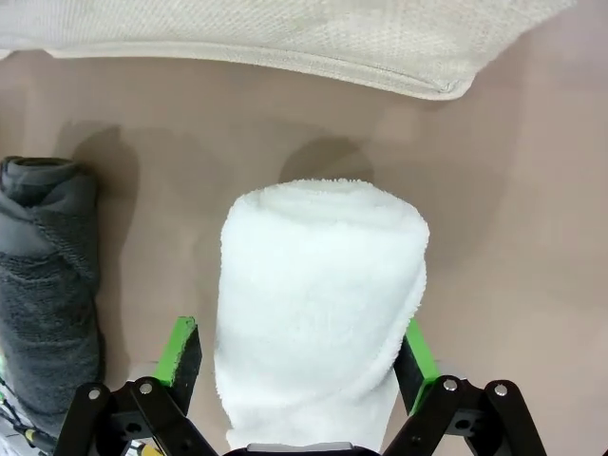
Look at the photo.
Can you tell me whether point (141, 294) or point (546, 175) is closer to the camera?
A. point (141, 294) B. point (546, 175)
B
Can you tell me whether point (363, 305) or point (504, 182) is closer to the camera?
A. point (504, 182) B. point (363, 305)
B
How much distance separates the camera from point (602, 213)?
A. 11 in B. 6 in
B
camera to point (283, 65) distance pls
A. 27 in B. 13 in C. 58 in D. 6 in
D
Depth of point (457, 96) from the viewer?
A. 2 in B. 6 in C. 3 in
B
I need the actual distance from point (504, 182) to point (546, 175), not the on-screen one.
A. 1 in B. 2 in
A
